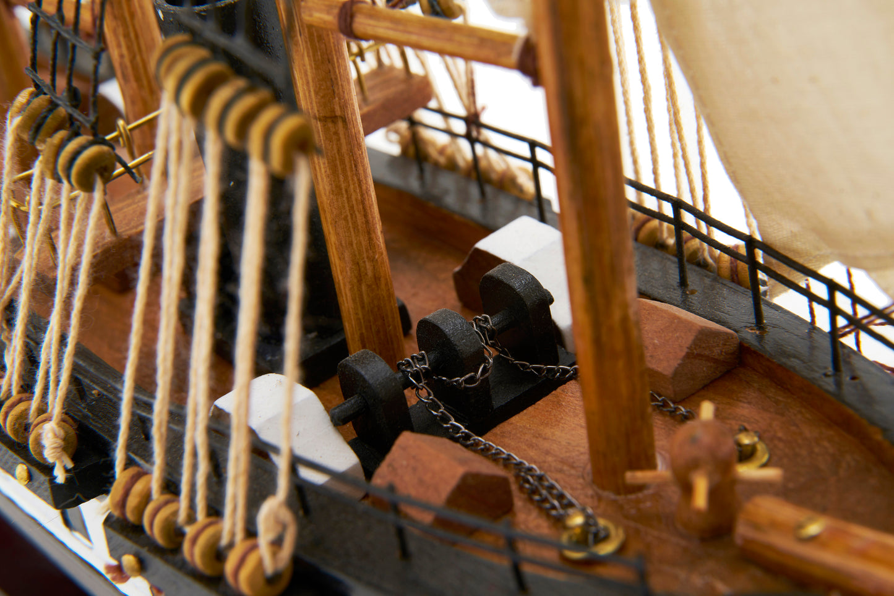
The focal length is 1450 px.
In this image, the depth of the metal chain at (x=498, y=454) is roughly 20.3 cm.
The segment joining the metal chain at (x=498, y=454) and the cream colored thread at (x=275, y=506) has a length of 3.9 cm.
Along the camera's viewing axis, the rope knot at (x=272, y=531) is 17.6 cm out.
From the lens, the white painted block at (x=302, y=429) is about 20.2 cm away.
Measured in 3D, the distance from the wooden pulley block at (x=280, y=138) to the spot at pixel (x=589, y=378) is 5.1 cm.
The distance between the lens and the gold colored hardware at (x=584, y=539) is 18.0 cm.
